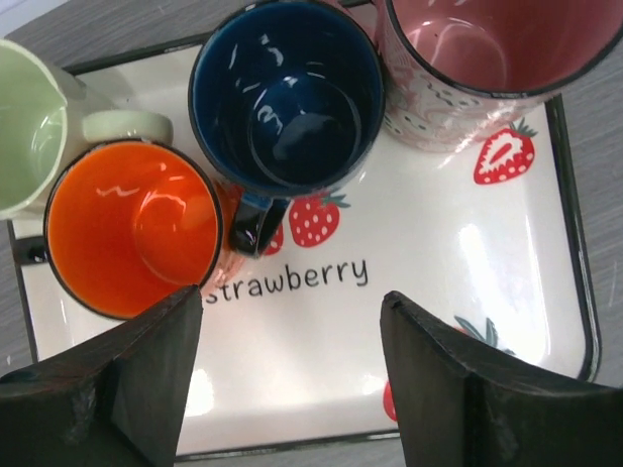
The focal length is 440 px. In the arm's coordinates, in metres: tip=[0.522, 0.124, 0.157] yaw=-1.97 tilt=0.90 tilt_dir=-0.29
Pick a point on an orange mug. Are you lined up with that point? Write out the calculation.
Orange mug: at (137, 216)
Spot straight below the gripper: (320, 279)
Error right in the image ≈ -0.117 m
Error up in the image ≈ 0.042 m
Image right, in the arm's axes = (cos(yaw), sin(yaw)) = (cos(-1.97), sin(-1.97)) = (-0.389, -0.921)
Image up, in the arm's axes = (-sin(yaw), cos(yaw)) = (0.921, -0.389)
Move = error right × image right + error up × image up = -0.117 × (-0.389, -0.921) + 0.042 × (0.921, -0.389) = (0.084, 0.091) m
Target = tip + move = (0.522, 0.124) + (0.084, 0.091) = (0.606, 0.215) m
Distance to move = √(0.084² + 0.091²) = 0.124 m
Lined up (within 0.02 m)? 0.124 ≥ 0.02, so no
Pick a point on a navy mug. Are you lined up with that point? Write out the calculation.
Navy mug: at (286, 98)
Spot straight below the gripper: (320, 279)
Error right in the image ≈ -0.017 m
Error up in the image ≈ 0.111 m
Image right, in the arm's axes = (cos(yaw), sin(yaw)) = (cos(-1.97), sin(-1.97)) = (-0.389, -0.921)
Image up, in the arm's axes = (-sin(yaw), cos(yaw)) = (0.921, -0.389)
Move = error right × image right + error up × image up = -0.017 × (-0.389, -0.921) + 0.111 × (0.921, -0.389) = (0.109, -0.028) m
Target = tip + move = (0.522, 0.124) + (0.109, -0.028) = (0.631, 0.096) m
Distance to move = √(0.109² + (-0.028)²) = 0.113 m
Lined up (within 0.02 m)? 0.113 ≥ 0.02, so no
